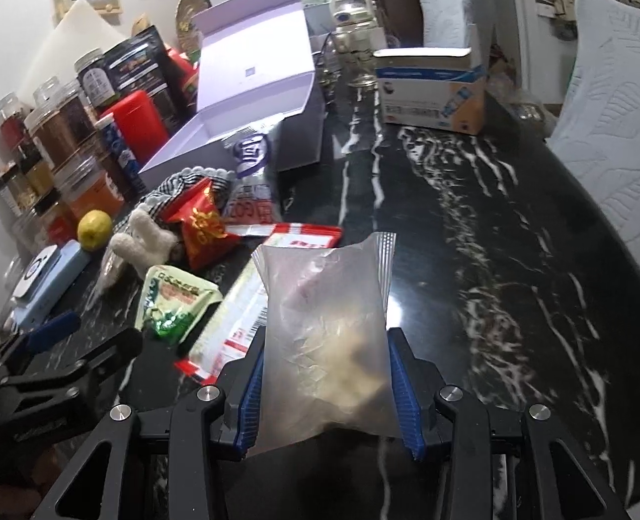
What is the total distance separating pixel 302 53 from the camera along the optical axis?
0.431m

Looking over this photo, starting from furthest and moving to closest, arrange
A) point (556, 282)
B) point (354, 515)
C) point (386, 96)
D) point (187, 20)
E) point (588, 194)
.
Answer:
1. point (187, 20)
2. point (386, 96)
3. point (588, 194)
4. point (556, 282)
5. point (354, 515)

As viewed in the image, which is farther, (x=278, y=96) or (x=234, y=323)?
(x=278, y=96)

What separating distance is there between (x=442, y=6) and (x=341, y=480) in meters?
0.991

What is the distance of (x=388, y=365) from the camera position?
0.109 meters

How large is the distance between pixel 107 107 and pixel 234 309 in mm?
465

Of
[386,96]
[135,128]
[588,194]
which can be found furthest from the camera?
[135,128]

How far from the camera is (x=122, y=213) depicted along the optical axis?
395mm

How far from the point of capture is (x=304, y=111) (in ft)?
0.931

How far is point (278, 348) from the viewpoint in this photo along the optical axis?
112 mm

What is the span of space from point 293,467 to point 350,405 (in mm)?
52

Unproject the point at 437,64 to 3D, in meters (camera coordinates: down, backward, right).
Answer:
(-0.193, -0.243, 0.115)

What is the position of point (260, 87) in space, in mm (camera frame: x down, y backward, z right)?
(-286, -445, -102)

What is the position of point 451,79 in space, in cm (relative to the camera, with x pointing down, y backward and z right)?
(-17.9, -24.4, 12.9)

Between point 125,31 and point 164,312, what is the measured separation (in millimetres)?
893

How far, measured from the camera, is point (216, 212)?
236 mm

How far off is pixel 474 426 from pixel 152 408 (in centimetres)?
18.6

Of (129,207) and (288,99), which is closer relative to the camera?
(129,207)

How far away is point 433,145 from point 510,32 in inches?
88.18

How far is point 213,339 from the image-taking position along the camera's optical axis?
0.173m

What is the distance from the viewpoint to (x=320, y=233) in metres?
0.220

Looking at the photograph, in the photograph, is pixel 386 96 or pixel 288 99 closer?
pixel 386 96

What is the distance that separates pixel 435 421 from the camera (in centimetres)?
6.7
